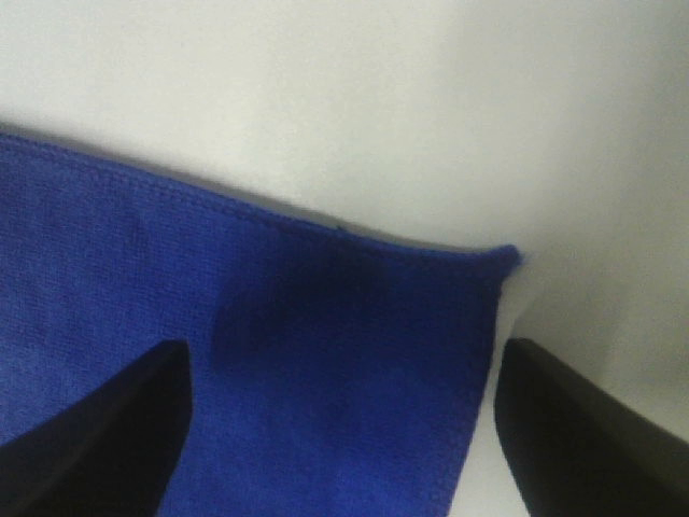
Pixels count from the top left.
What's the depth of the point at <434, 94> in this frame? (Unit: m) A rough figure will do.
0.12
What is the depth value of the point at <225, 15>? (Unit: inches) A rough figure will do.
5
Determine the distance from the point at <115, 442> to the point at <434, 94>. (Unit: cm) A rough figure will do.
9
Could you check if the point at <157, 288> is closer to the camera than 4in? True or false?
false
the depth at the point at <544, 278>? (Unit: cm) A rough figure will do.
12
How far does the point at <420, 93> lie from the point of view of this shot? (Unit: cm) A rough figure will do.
12
